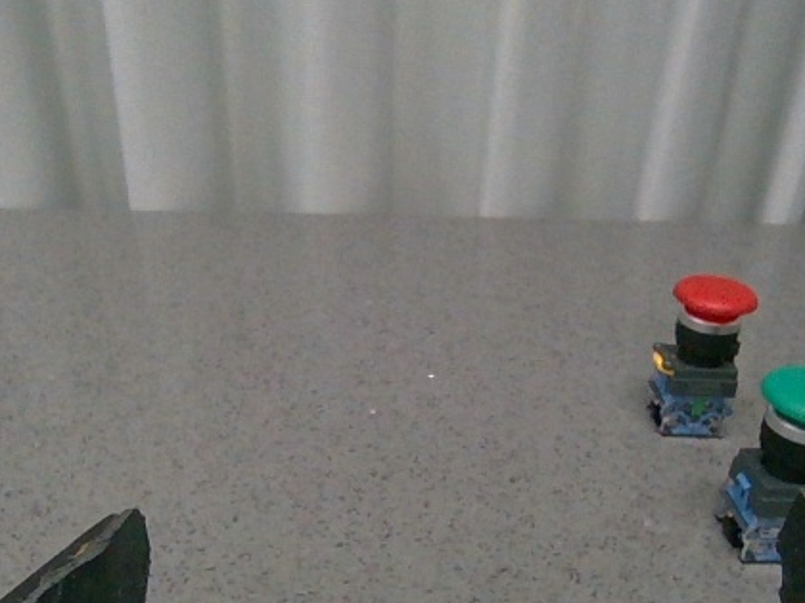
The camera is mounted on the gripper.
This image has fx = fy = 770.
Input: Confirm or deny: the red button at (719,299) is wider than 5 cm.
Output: Nope
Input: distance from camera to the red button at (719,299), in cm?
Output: Approximately 35.5 cm
